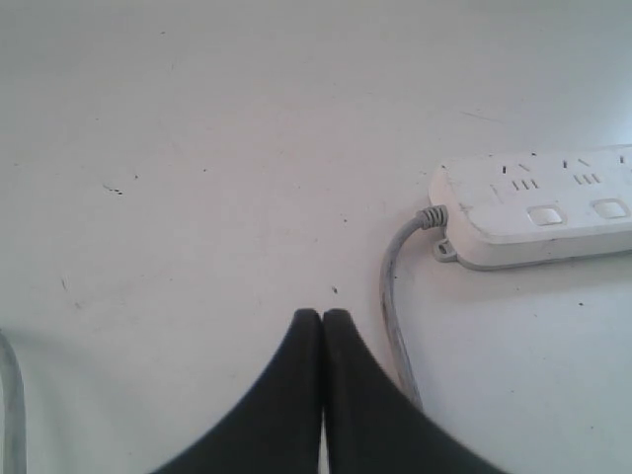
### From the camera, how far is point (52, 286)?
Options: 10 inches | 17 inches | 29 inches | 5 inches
10 inches

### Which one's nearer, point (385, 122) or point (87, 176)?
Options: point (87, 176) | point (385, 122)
point (87, 176)

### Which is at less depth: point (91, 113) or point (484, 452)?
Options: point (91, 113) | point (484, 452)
point (484, 452)

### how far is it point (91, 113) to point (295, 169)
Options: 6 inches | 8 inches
6 inches

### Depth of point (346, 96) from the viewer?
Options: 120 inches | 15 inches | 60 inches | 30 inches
15 inches

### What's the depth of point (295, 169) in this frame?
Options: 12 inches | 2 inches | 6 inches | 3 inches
12 inches

